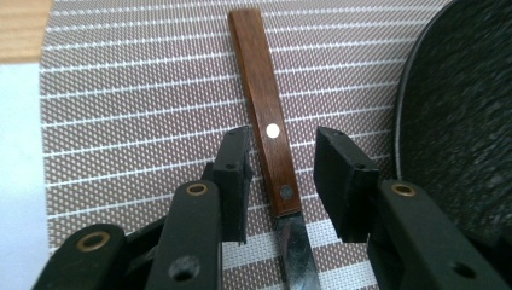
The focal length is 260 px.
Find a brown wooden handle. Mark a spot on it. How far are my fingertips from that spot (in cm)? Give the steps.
Where the fingertips would meet: pixel (279, 149), depth ≈ 11.2 cm
Brown wooden handle: pixel (245, 23), depth ≈ 12.5 cm
Ahead = object depth - fingertip depth = 12.5 - 11.2 = 1.3 cm
Right of the fingertips ≈ -1.5 cm
Down from the fingertips ≈ -6.0 cm
Distance = √(ahead² + right² + down²) = √(1.3² + (-1.5)² + (-6.0)²) = 6.3 cm
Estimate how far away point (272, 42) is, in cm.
13.9
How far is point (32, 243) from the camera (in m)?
0.10
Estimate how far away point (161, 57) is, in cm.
12.6
